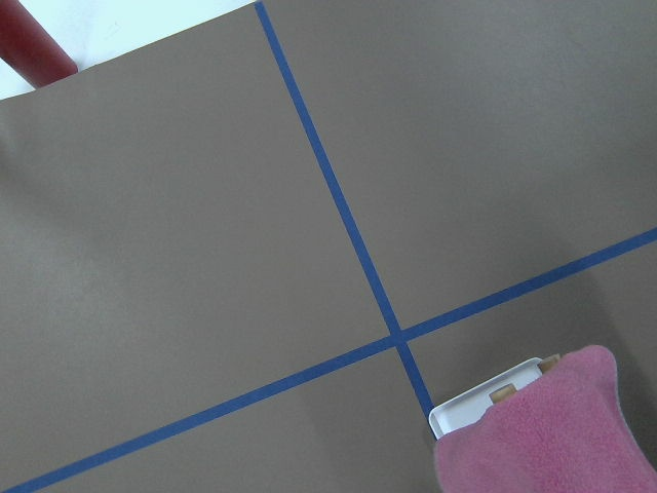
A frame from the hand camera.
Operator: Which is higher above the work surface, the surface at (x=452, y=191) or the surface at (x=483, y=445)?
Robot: The surface at (x=483, y=445)
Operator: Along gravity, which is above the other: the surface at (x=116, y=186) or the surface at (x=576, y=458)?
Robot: The surface at (x=576, y=458)
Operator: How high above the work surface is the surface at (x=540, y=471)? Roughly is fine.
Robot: 133 millimetres
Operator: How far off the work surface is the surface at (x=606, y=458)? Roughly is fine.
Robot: 128 millimetres
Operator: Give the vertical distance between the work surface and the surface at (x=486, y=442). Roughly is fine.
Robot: 124 millimetres
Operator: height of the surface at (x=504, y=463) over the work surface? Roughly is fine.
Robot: 124 millimetres
